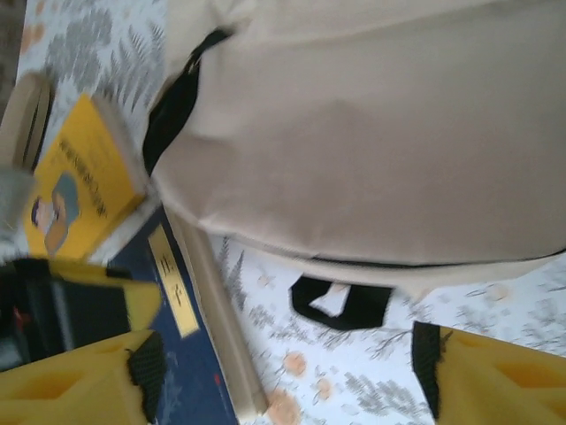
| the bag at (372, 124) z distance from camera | 216 millimetres. |
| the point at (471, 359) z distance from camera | 70 millimetres. |
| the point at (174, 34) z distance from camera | 339 millimetres. |
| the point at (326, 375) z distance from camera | 244 millimetres. |
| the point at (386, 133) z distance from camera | 210 millimetres. |
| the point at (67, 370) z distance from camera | 70 millimetres. |
